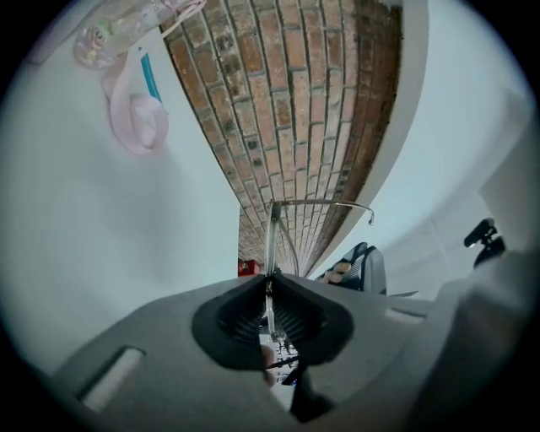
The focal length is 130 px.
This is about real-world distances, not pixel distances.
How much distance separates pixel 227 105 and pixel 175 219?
0.35 m

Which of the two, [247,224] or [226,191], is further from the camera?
[247,224]

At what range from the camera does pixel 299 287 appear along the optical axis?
0.08 m

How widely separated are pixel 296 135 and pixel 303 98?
0.13 m

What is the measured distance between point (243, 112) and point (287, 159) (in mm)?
235

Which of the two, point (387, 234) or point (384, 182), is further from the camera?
point (387, 234)

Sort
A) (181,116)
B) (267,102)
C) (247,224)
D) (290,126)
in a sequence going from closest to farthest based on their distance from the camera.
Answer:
(181,116), (267,102), (290,126), (247,224)

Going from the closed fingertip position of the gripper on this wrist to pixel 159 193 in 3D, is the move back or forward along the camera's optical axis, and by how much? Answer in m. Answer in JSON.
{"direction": "forward", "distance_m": 0.078}

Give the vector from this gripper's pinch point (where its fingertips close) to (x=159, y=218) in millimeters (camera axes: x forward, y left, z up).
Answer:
(75, 205, 47)

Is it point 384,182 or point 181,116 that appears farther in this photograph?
point 384,182

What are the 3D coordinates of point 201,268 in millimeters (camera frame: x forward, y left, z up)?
(280, 172, -134)

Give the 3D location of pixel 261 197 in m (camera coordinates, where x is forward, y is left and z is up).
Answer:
(0.645, 0.044, 0.091)

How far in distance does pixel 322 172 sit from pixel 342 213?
0.50 m

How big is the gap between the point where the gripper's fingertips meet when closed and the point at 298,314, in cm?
4.1

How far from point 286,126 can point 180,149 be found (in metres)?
0.33

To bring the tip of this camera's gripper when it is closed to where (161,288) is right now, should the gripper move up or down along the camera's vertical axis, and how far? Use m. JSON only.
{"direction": "down", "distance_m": 0.072}

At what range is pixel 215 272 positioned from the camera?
338mm

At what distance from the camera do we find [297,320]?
0.07m

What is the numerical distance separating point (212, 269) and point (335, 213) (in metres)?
0.88

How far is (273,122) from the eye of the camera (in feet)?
1.18

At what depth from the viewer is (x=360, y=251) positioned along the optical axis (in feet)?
0.49

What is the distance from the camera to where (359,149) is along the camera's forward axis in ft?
1.51

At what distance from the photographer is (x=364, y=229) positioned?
0.82m

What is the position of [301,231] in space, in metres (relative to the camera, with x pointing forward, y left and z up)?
(1.055, -0.262, -0.143)

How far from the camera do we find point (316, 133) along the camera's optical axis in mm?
401

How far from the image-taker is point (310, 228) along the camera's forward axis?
102.8cm

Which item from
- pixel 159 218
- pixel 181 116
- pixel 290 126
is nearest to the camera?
pixel 159 218
